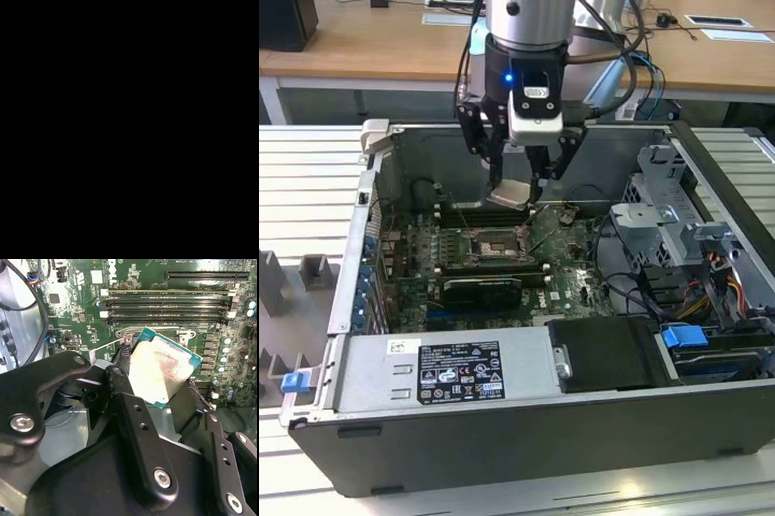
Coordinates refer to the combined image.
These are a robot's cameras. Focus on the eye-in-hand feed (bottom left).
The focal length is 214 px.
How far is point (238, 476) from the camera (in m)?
0.079
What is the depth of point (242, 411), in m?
0.326
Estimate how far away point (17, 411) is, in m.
0.062
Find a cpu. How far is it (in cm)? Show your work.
Position in the image: (162, 372)
Opposite edges: (130, 355), (182, 384)
Apparent span = sqrt((182 - 130)^2 + (384 - 355)^2) = 60 px
Real span ≈ 4.2 cm
Distance from the camera = focal length * real span / apparent span = 214 * 4.2 / 60 = 15.0 cm
